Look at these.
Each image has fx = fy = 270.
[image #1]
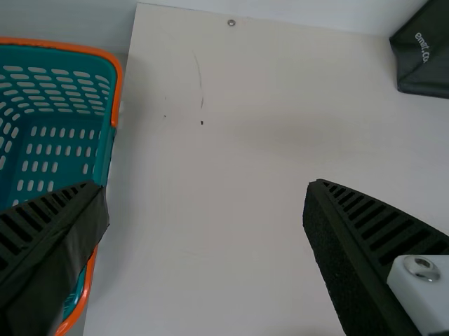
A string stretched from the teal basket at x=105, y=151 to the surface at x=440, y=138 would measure 554mm.
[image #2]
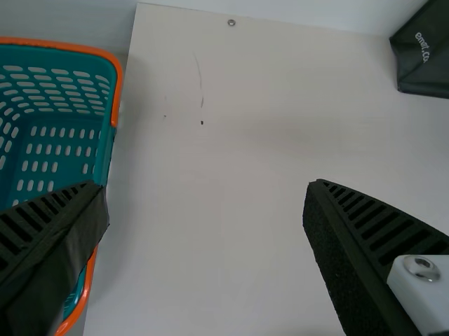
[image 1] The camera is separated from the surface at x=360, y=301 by 69mm.
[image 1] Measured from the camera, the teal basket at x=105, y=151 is 343mm away.
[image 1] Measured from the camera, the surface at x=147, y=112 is 427mm away.
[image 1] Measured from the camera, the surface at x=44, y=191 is 505mm away.
